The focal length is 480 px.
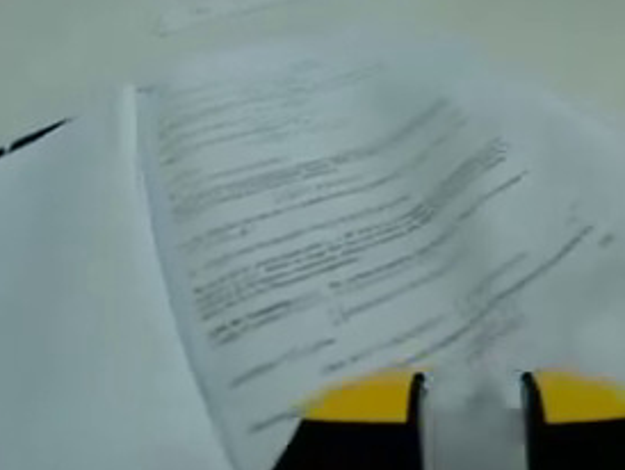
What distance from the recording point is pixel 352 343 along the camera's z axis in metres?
0.144

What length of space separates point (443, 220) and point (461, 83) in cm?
10.3

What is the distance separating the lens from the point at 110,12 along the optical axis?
1.441 ft

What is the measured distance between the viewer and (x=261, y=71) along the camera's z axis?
0.883 feet

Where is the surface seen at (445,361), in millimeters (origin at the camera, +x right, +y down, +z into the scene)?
(37, 38, 133)

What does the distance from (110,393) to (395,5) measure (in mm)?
334

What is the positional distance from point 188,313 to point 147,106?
14.8cm

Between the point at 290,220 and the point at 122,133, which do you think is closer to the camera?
the point at 290,220

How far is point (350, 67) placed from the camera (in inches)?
10.24

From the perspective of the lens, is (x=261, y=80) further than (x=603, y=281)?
Yes

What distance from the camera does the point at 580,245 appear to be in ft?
0.489

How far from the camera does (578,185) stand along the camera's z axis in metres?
0.168

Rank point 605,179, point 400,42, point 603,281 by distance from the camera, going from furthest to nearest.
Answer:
point 400,42 > point 605,179 > point 603,281

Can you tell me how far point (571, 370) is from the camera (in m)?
0.120

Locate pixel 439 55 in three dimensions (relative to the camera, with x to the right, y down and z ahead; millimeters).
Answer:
(72, -106, 264)

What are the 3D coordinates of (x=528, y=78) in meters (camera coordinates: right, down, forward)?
(0.123, -0.090, 0.246)

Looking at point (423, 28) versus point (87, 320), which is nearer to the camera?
point (87, 320)

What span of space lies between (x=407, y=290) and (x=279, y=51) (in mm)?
193

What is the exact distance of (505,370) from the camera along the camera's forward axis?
0.127 m

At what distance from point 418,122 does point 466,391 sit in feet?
0.434

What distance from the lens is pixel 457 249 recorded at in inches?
6.31

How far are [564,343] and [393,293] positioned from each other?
0.184 feet

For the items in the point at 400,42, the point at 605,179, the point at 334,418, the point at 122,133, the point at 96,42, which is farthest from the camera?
the point at 96,42
